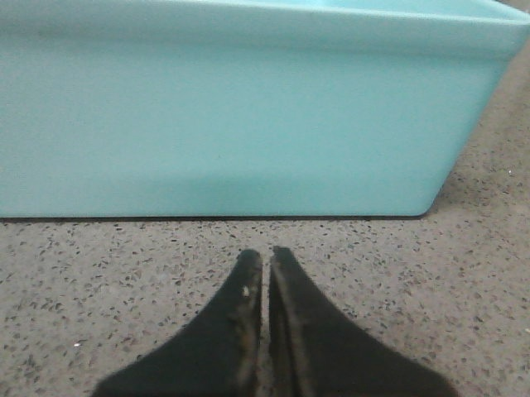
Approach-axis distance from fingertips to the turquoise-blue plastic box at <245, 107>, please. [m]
0.064 metres.
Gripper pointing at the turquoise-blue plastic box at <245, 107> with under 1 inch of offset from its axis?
No.
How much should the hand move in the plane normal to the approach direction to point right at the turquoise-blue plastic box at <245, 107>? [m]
Left by 0.007 metres, up by 0.043 metres.
